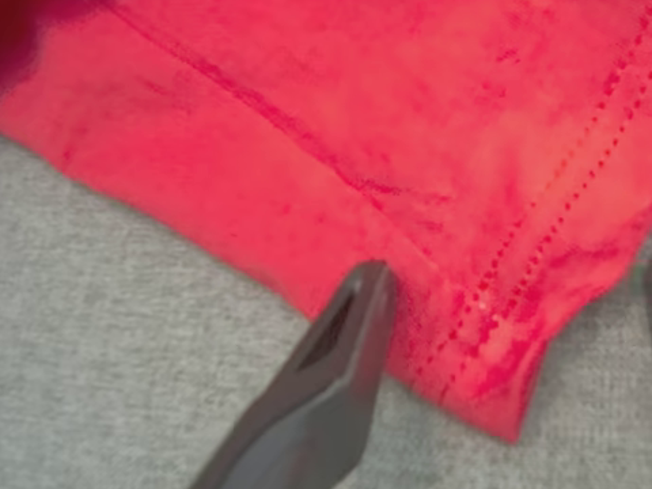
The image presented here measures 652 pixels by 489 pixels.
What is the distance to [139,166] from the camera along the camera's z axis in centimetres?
14.3

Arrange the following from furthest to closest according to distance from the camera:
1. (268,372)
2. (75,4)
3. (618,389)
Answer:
(75,4) → (268,372) → (618,389)

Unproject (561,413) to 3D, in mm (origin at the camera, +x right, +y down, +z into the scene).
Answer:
(34, 25, 93)

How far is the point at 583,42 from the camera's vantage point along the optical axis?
0.330 ft

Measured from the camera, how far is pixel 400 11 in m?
0.120

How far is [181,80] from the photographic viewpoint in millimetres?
141

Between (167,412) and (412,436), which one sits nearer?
(412,436)

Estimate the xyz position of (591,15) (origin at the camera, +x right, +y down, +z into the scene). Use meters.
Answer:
(0.042, -0.037, 0.100)

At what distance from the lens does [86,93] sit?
0.496 feet

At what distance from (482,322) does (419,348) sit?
0.037ft

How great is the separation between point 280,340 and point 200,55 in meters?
0.059

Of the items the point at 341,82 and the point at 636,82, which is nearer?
the point at 636,82

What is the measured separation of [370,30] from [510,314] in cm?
5.9

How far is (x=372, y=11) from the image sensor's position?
0.402 ft

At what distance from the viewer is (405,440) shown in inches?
4.10

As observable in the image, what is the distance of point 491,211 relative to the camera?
0.328 feet

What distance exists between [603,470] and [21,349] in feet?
0.384

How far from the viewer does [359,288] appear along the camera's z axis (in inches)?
3.99

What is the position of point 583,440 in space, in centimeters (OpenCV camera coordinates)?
(3.6, 2.8, 9.0)

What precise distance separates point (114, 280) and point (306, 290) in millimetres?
46

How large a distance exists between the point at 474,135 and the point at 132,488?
8.5 cm

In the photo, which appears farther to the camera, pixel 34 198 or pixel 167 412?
pixel 34 198

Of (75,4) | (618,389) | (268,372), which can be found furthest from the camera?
(75,4)
